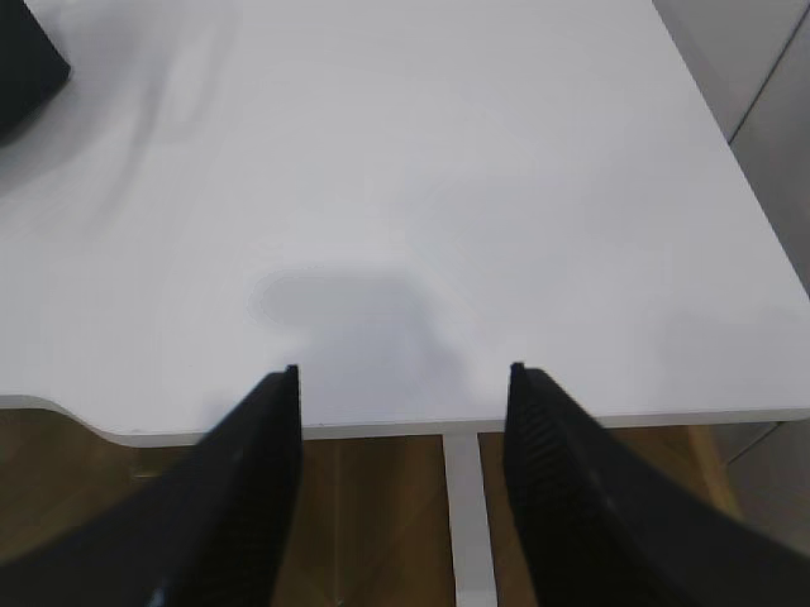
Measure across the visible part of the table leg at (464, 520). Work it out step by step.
Actual size ≈ 6.4 cm
Edge pixels: (449, 522), (486, 519)
Size in the image = sqrt((486 - 449)^2 + (522 - 519)^2) = 37 px
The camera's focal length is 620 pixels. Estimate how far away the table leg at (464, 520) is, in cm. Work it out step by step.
Depth = focal length * actual size / size in the image = 620 * 6.4 / 37 = 107.2 cm
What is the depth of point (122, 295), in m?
0.362
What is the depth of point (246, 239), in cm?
39.0
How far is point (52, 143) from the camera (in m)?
0.431
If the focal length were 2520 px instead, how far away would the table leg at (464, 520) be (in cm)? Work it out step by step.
Depth = focal length * actual size / size in the image = 2520 * 6.4 / 37 = 435.9 cm
